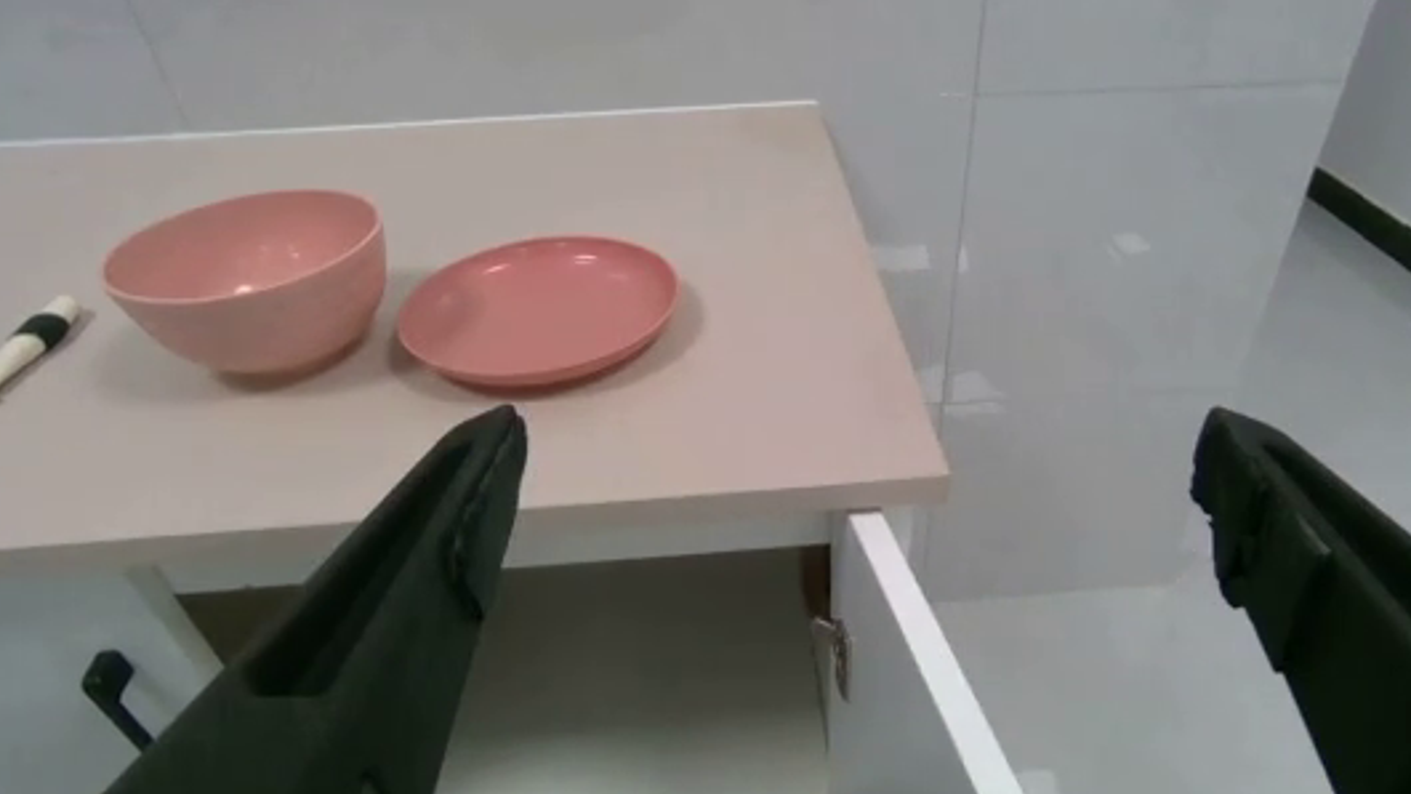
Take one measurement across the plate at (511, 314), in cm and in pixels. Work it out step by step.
Physical span: about 16.6 cm
Edges: (397, 326), (678, 298)
Span in the image = sqrt((678 - 397)^2 + (326 - 298)^2) = 282 px
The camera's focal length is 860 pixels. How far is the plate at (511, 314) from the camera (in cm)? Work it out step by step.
Depth = focal length * physical span / span in the image = 860 * 16.6 / 282 = 50.6 cm
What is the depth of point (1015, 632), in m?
1.197
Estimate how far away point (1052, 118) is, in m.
0.908
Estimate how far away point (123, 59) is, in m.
0.808
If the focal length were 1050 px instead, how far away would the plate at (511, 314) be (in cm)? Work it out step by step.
Depth = focal length * physical span / span in the image = 1050 * 16.6 / 282 = 61.8 cm
